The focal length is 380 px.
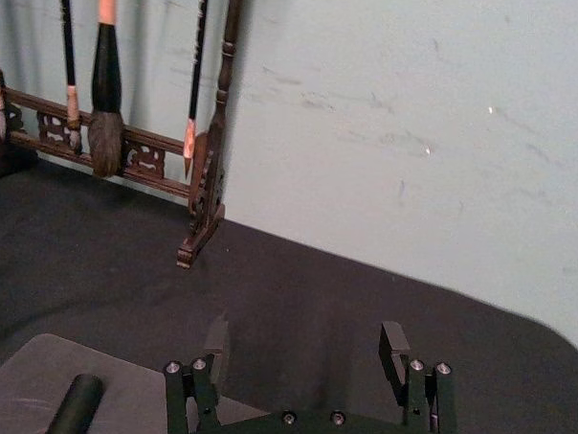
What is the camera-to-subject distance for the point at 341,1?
320 millimetres

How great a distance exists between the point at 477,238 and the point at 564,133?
0.123m

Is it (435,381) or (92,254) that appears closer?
(435,381)

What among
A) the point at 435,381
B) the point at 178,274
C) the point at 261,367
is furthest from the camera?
the point at 178,274

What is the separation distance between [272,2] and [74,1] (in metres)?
0.212

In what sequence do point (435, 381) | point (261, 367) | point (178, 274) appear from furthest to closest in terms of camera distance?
point (178, 274)
point (261, 367)
point (435, 381)

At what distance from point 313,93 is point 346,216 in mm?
136

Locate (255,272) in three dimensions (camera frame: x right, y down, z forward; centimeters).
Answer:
(-3.4, 5.7, 38.9)

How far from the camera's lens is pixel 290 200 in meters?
0.425

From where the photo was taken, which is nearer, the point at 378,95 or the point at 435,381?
the point at 435,381

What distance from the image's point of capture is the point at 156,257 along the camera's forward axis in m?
0.376

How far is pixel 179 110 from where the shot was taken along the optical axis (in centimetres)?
40.5

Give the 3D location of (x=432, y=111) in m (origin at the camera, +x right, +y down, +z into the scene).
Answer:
(0.132, -0.097, 0.346)

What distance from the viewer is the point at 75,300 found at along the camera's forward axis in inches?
12.26

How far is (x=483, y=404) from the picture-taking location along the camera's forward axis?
311 millimetres

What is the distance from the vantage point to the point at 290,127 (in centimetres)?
38.5

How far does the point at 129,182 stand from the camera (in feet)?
1.537

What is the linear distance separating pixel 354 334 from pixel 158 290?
0.182 meters

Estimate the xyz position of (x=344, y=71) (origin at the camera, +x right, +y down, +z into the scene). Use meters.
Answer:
(0.051, -0.135, 0.347)

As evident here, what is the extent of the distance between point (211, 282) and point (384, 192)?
197mm

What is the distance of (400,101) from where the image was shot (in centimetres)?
34.8

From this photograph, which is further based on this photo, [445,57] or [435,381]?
[445,57]

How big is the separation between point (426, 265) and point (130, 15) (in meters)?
0.405
